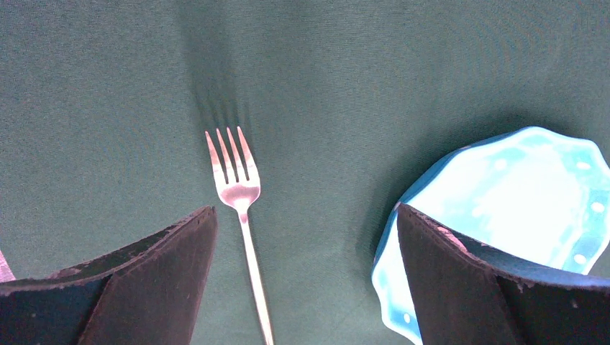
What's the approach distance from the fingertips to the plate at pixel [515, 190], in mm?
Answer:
Roughly 55 mm.
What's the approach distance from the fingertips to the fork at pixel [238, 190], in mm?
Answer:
Roughly 36 mm.
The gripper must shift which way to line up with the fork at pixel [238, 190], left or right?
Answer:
Left.
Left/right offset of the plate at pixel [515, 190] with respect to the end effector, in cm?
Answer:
Right by 15.5 cm.
